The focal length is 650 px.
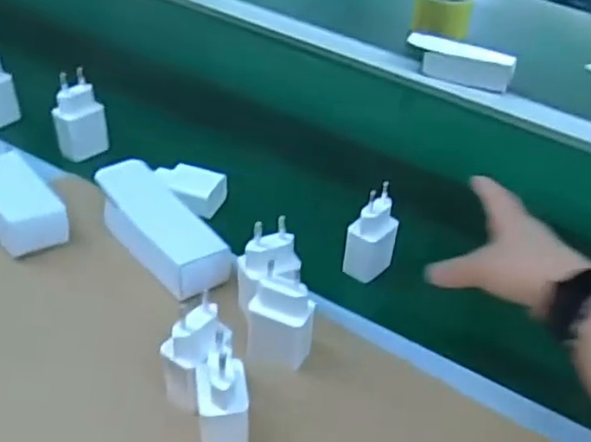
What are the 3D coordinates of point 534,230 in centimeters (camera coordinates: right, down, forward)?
(15.2, 0.6, 40.5)

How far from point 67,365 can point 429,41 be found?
597 mm

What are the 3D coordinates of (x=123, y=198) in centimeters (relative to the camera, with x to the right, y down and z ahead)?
(-13.0, -1.5, 51.7)

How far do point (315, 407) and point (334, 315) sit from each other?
6.9 centimetres

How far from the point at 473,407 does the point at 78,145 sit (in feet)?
1.421

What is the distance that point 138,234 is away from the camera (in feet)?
1.627

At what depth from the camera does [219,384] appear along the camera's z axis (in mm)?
350

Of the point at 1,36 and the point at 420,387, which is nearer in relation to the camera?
the point at 420,387

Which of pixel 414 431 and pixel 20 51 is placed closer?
pixel 414 431

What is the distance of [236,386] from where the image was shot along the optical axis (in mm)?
365

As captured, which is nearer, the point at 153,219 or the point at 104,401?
the point at 104,401

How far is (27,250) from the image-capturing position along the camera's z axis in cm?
50.5

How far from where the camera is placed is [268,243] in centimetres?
44.5

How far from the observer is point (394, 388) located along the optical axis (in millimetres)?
460

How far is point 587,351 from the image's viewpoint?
0.327m

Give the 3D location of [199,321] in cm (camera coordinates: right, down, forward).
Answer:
(-5.6, 6.0, 38.4)

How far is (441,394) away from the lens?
1.473 feet

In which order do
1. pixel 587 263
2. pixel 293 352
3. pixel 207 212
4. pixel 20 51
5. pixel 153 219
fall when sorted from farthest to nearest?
pixel 20 51
pixel 207 212
pixel 153 219
pixel 293 352
pixel 587 263

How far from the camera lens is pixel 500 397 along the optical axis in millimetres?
433

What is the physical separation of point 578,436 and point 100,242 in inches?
14.96

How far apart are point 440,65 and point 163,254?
50.7 cm

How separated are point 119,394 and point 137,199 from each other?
15.3 centimetres

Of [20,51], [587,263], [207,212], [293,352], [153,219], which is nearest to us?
[587,263]
